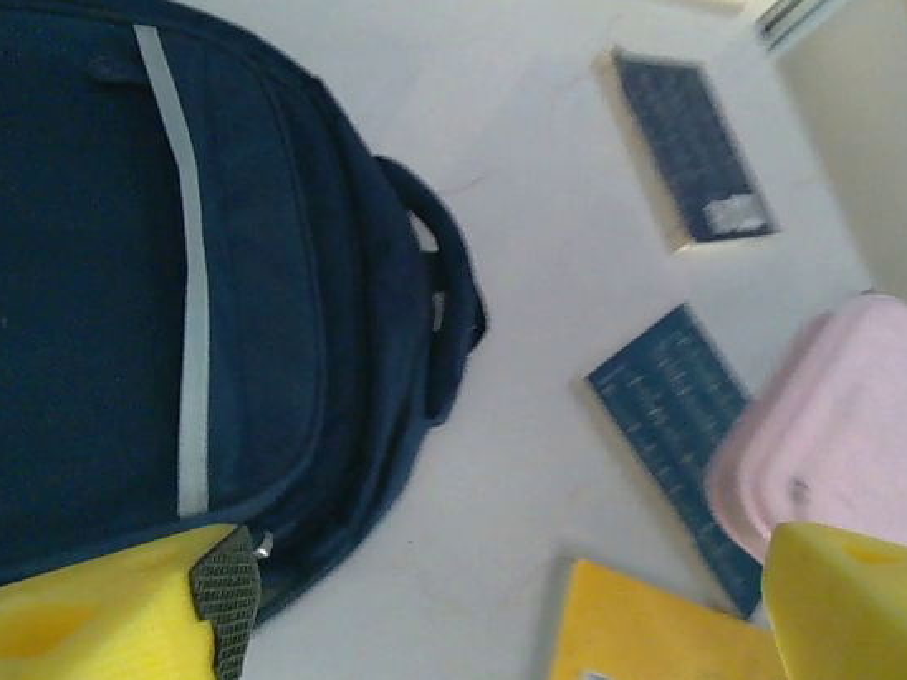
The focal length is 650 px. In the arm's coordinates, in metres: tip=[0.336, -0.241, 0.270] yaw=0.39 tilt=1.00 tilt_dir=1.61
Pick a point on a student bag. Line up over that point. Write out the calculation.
Student bag: pixel (85, 250)
Going straight down, the gripper lands at: (246, 611)
Offset right in the image: about -0.091 m
Offset up in the image: about 0.126 m
Image right, in the arm's axes = (cos(yaw), sin(yaw)) = (cos(0.39), sin(0.39)) = (0.925, 0.380)
Image up, in the arm's axes = (-sin(yaw), cos(yaw)) = (-0.380, 0.925)
Move = offset right * image right + offset up * image up = -0.091 * (0.925, 0.380) + 0.126 * (-0.380, 0.925) = (-0.132, 0.082) m
Goal = tip + move = (0.336, -0.241) + (-0.132, 0.082) = (0.204, -0.159) m
Length of the move = sqrt((-0.132)^2 + 0.082^2) = 0.155 m
Lined up before moving (within 0.02 m)? 0.155 >= 0.02, so no
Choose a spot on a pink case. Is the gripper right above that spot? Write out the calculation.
Pink case: pixel (896, 430)
Going straight down, the gripper lands at: (246, 611)
Offset right in the image: about 0.141 m
Offset up in the image: about 0.043 m
Image right, in the arm's axes = (cos(yaw), sin(yaw)) = (cos(0.39), sin(0.39)) = (0.925, 0.380)
Image up, in the arm's axes = (-sin(yaw), cos(yaw)) = (-0.380, 0.925)
Move = offset right * image right + offset up * image up = 0.141 * (0.925, 0.380) + 0.043 * (-0.380, 0.925) = (0.114, 0.093) m
Goal = tip + move = (0.336, -0.241) + (0.114, 0.093) = (0.450, -0.148) m
Length of the move = sqrt(0.114^2 + 0.093^2) = 0.147 m
Lined up (within 0.02 m)? 0.147 >= 0.02, so no
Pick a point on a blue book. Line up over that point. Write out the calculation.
Blue book: pixel (664, 407)
Going straight down, the gripper lands at: (246, 611)
Offset right in the image: about 0.247 m
Offset up in the image: about 0.129 m
Image right, in the arm's axes = (cos(yaw), sin(yaw)) = (cos(0.39), sin(0.39)) = (0.925, 0.380)
Image up, in the arm's axes = (-sin(yaw), cos(yaw)) = (-0.380, 0.925)
Move = offset right * image right + offset up * image up = 0.247 * (0.925, 0.380) + 0.129 * (-0.380, 0.925) = (0.179, 0.213) m
Goal = tip + move = (0.336, -0.241) + (0.179, 0.213) = (0.515, -0.028) m
Length of the move = sqrt(0.179^2 + 0.213^2) = 0.278 m
Lined up before moving (within 0.02 m)? 0.278 >= 0.02, so no
